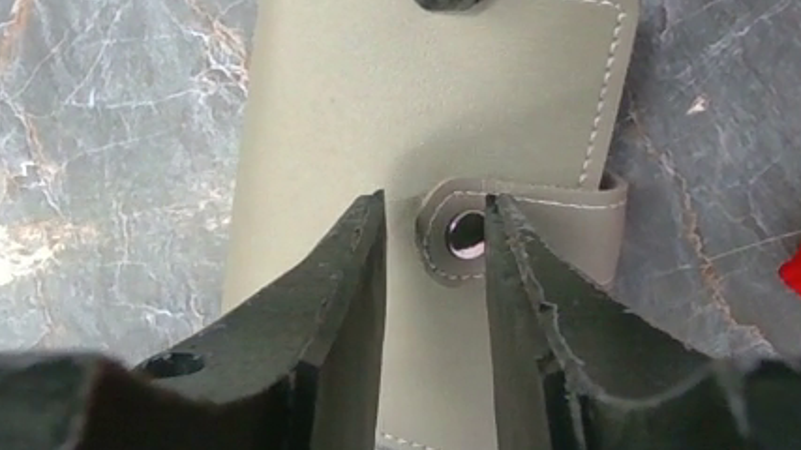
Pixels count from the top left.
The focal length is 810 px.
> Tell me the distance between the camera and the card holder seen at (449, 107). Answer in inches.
6.1
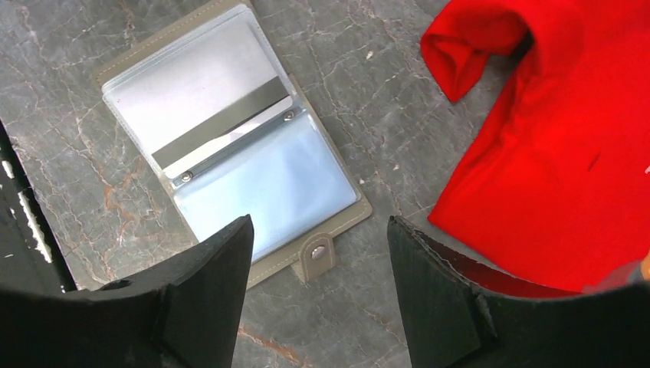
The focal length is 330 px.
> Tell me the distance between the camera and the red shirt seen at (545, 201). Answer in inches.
8.4
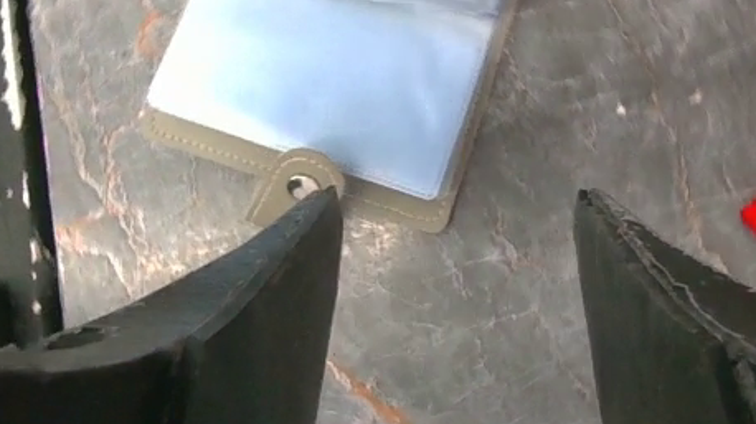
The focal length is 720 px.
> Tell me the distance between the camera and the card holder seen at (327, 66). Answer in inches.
9.1
